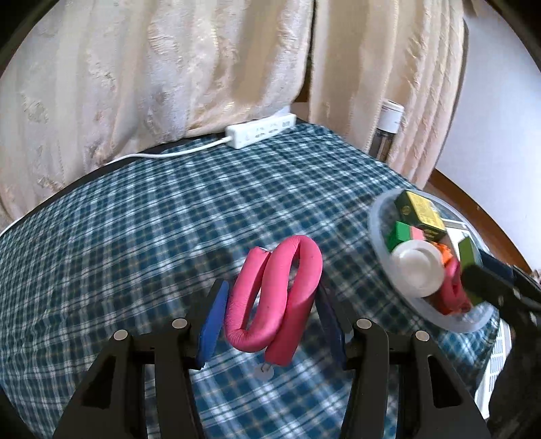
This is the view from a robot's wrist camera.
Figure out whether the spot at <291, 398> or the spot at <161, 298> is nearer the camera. spot at <291, 398>
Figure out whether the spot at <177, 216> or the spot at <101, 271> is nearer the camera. spot at <101, 271>
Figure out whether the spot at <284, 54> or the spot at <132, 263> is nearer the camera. spot at <132, 263>
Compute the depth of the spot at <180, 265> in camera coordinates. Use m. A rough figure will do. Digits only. 0.20
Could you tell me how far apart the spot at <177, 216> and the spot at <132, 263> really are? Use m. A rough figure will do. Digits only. 0.08
